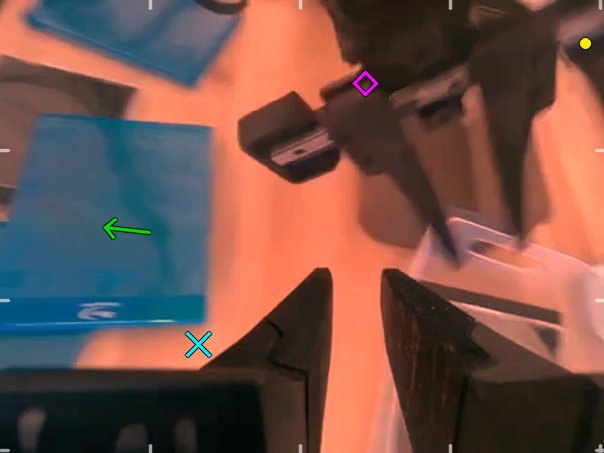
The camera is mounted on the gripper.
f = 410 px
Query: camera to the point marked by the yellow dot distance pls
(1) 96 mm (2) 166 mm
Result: (2) 166 mm
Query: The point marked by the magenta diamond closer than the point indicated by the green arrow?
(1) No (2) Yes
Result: (2) Yes
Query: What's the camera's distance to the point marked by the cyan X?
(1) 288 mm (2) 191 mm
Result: (1) 288 mm
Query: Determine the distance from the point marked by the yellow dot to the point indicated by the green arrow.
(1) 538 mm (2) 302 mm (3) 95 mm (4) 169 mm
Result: (2) 302 mm
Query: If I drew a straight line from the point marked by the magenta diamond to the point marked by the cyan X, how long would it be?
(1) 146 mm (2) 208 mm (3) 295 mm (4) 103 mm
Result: (2) 208 mm
